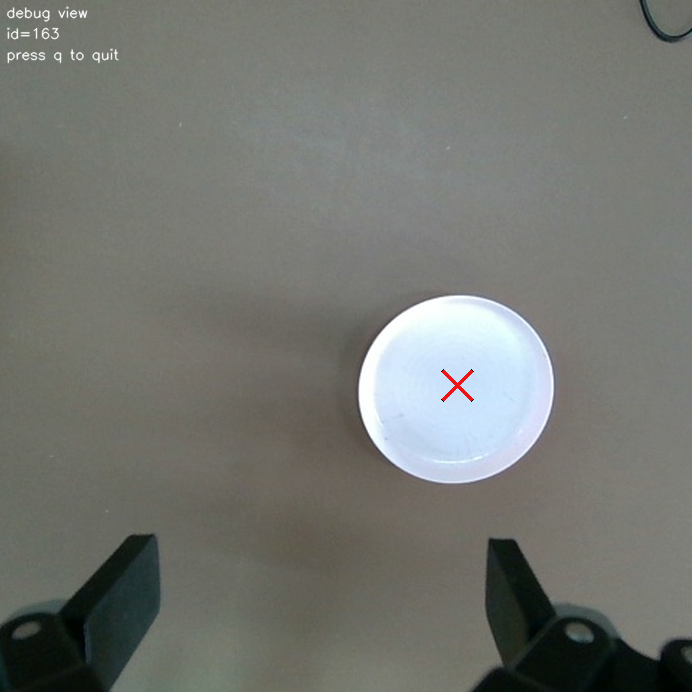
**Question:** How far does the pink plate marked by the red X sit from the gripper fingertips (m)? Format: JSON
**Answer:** {"result_m": 0.39}

